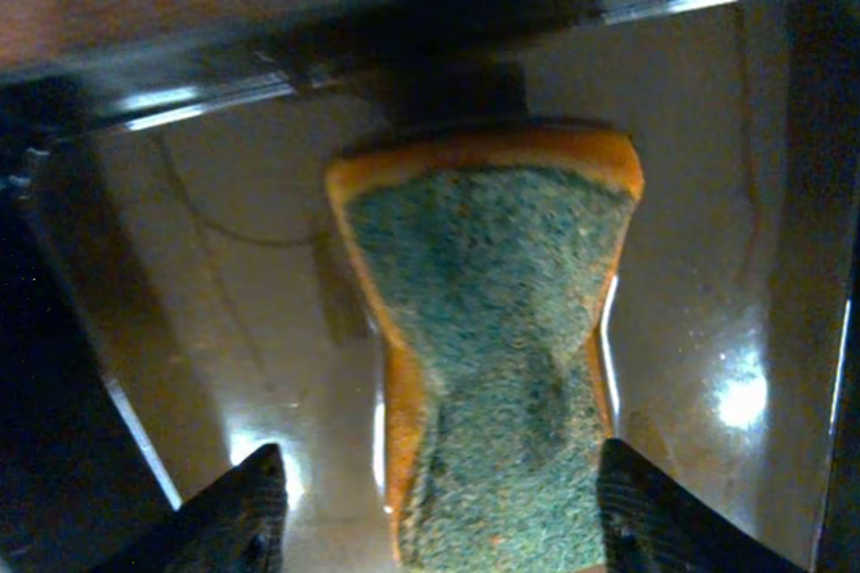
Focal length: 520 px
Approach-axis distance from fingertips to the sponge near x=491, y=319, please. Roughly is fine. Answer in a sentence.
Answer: The remaining forward travel before the fingers are even with the sponge near x=491, y=319 is 2 centimeters.
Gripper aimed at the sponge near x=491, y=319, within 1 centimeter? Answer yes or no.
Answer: no
